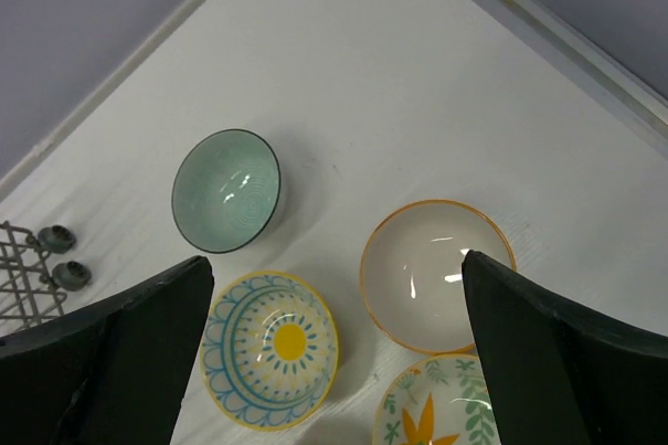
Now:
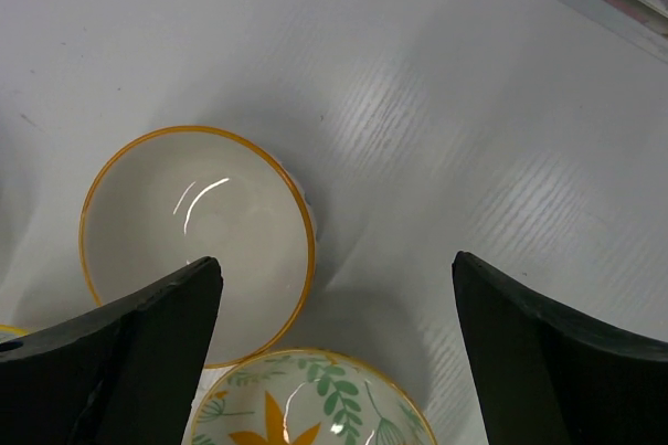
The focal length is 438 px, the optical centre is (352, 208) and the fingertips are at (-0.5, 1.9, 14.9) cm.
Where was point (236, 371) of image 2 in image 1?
[435, 359]
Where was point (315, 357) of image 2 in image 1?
[477, 380]
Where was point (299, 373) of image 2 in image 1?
[457, 389]
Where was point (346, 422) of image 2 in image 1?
[479, 441]
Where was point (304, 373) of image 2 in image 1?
[461, 391]
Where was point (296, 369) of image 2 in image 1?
[457, 385]
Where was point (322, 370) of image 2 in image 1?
[475, 394]
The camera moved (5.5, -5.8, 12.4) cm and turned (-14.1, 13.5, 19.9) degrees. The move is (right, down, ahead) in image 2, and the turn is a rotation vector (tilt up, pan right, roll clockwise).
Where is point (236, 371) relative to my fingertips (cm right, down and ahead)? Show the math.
Match in image 1: (435, 359)
Lens distortion: small
Without the rotation = (435, 359) rotated by (14.1, -13.5, -19.9) degrees = (356, 228)
Shift in y = 228 - 371 = -143 px
Pixels from centre = 228 - 208 = 20 px
Depth = (focal length · move down - pixels from centre · move ahead) / shift = (438 · (-5.8) - 20 · 12.4) / (-143) = (-2540.4 - 248) / (-143) = -2788.4 / (-143) = 19.5 cm
Right of the camera = (x - centre x) · depth / focal length = (236 - 352) · 19.5 / 438 = -5.2 cm
Down from the camera = (y - centre y) · depth / focal length = (371 - 208) · 19.5 / 438 = 7.3 cm
Offset = (right, down, depth) - fingertips = (-5.2, 7.3, 19.5) - (-0.5, 1.9, 14.9) = (-4.7, 5.4, 4.6) cm
Between the fingers? no
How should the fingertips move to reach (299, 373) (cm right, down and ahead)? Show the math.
Match in image 1: (457, 389)
Lens distortion: small
Without the rotation = (457, 389) rotated by (14.1, -13.5, -19.9) degrees = (383, 245)
Shift in y = 245 - 373 = -128 px
Pixels from centre = 245 - 208 = 37 px
Depth = (focal length · move down - pixels from centre · move ahead) / shift = (438 · (-5.8) - 37 · 12.4) / (-128) = (-2540.4 - 458.8) / (-128) = -2999.2 / (-128) = 23.4 cm
Right of the camera = (x - centre x) · depth / focal length = (299 - 352) · 23.4 / 438 = -2.8 cm
Down from the camera = (y - centre y) · depth / focal length = (373 - 208) · 23.4 / 438 = 8.8 cm
Offset = (right, down, depth) - fingertips = (-2.8, 8.8, 23.4) - (-0.5, 1.9, 14.9) = (-2.3, 6.9, 8.5) cm
Between the fingers? no
